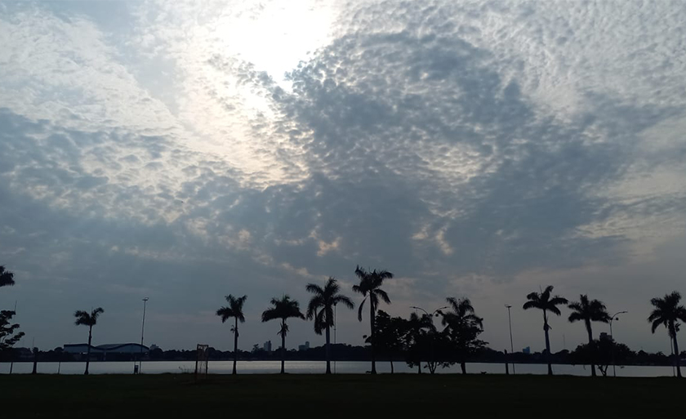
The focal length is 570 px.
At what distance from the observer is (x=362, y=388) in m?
45.6

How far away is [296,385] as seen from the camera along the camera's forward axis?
161 feet

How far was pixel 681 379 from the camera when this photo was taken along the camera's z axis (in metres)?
74.2

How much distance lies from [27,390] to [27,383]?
13221 mm

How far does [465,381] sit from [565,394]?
19992mm

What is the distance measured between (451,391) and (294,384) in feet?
53.4

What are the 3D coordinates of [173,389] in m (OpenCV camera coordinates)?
(-13.18, 13.97, 44.41)

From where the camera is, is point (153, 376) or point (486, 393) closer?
point (486, 393)

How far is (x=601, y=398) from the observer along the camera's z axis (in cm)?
3634

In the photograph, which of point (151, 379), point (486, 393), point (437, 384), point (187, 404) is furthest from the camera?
point (151, 379)

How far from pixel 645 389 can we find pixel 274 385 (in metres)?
31.4

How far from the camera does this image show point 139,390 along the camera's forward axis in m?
43.5

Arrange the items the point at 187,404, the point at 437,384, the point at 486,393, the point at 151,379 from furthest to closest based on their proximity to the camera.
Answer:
the point at 151,379 → the point at 437,384 → the point at 486,393 → the point at 187,404

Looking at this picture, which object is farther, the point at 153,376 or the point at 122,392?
the point at 153,376

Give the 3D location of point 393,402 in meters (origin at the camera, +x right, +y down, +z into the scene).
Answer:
(2.82, 10.81, 32.03)

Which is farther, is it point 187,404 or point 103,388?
point 103,388

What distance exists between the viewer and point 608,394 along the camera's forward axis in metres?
39.6

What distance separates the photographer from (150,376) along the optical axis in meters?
75.2

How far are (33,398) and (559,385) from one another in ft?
137

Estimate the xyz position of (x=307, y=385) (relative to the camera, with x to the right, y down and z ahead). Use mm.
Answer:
(-3139, 15512, 50438)

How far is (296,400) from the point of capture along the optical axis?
32812 mm

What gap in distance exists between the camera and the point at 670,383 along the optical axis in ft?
201

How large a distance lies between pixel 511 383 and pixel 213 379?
101ft
